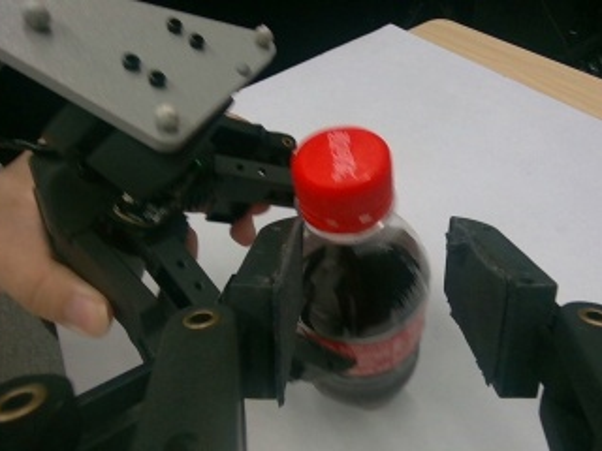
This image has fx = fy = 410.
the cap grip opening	0.029 meters
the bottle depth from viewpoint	0.137 meters
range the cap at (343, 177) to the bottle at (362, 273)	0.036 meters
